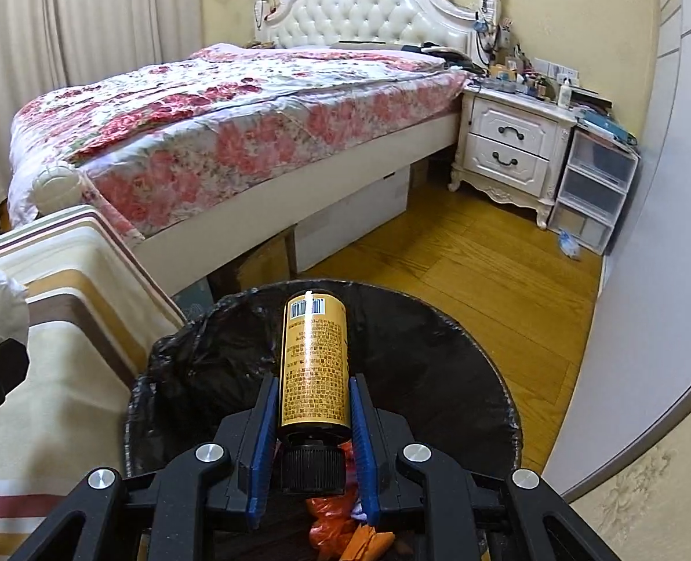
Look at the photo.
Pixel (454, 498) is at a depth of six centimetres.
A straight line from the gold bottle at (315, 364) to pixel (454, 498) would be six centimetres long.
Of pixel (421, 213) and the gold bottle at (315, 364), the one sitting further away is pixel (421, 213).
